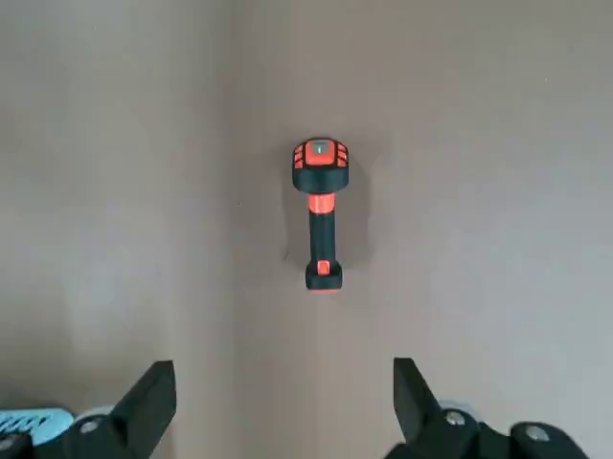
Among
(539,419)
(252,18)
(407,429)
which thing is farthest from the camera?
(539,419)

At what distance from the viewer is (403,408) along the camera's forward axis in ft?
0.411

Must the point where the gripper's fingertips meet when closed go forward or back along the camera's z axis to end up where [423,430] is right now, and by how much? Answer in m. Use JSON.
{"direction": "back", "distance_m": 0.059}

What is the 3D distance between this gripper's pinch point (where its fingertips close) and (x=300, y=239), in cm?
37.5

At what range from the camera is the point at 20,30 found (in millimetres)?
498

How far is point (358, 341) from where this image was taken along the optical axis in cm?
54.8

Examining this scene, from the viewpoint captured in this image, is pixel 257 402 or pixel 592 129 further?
pixel 257 402

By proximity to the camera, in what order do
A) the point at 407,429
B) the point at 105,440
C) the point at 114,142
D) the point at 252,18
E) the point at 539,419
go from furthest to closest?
the point at 539,419 → the point at 114,142 → the point at 252,18 → the point at 407,429 → the point at 105,440

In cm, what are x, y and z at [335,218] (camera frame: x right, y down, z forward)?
(3.9, -1.8, 52.1)

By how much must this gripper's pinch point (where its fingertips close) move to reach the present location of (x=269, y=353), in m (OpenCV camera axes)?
(-0.049, 0.129, 0.401)

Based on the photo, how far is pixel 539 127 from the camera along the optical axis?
0.489 metres

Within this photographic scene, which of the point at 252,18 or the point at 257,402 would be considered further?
the point at 257,402

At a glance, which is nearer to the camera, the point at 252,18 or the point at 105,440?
the point at 105,440

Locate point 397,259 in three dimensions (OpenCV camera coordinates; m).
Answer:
(0.126, 0.040, 0.526)

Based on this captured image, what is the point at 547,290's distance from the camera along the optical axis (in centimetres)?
52.3

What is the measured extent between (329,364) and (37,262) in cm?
46.3

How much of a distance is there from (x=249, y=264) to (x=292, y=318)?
0.337 feet

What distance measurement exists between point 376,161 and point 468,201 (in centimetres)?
13.8

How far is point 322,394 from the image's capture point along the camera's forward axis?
564 mm

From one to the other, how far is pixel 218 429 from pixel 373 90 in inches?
21.94

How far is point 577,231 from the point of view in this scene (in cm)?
50.8

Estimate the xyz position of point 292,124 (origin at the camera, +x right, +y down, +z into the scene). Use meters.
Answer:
(-0.021, -0.145, 0.503)

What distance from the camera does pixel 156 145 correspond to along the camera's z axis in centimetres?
51.5

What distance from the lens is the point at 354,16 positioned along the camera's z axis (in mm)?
477

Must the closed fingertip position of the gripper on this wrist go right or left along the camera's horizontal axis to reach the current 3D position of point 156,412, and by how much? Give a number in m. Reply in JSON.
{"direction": "left", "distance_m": 0.045}

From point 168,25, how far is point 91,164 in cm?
22.0
